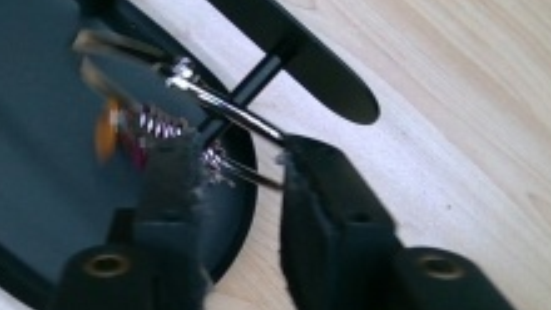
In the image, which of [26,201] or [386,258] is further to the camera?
[26,201]

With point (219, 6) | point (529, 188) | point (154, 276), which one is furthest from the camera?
point (529, 188)

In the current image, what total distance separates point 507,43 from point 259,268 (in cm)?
20.5

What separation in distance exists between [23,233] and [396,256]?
10.24 inches

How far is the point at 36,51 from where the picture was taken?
0.952 ft

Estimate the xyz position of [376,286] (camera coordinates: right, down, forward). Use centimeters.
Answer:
(1.4, 1.9, 8.0)

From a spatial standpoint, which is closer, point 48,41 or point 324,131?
point 48,41

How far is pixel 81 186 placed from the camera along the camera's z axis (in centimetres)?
29.1

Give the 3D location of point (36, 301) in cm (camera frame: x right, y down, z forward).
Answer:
(-13.2, 8.1, 28.3)

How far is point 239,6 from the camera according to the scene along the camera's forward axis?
125mm

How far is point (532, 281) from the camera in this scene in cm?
35.2

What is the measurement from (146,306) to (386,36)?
0.303 metres

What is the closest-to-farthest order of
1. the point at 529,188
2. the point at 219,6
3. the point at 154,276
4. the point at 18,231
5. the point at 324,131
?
the point at 154,276 → the point at 219,6 → the point at 18,231 → the point at 324,131 → the point at 529,188

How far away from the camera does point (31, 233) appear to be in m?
0.284

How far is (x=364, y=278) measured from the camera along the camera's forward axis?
0.079 metres

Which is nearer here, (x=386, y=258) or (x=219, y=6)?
(x=386, y=258)

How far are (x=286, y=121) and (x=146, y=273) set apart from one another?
25.7 centimetres

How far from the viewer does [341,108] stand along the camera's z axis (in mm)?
115

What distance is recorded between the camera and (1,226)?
281 mm

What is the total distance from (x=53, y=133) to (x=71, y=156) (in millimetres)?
16

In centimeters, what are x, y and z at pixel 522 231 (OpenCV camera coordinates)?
(14.7, 4.6, 35.2)

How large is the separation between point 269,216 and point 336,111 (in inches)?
8.07

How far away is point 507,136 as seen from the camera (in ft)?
1.160
